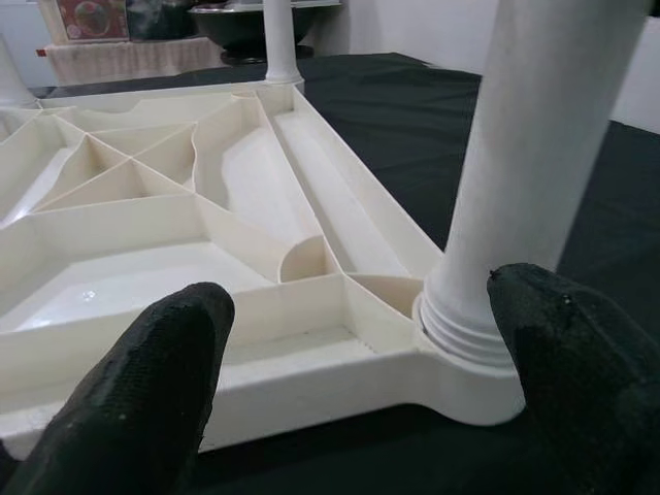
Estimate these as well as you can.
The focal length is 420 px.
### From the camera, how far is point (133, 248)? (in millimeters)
About 272 mm from the camera.

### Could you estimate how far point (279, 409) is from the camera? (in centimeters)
Point (279, 409) sits about 15.4 cm away.

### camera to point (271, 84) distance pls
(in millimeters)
Estimated at 526 mm.

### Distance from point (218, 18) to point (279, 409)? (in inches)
approx 40.1 in

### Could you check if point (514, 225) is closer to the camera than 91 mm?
No.

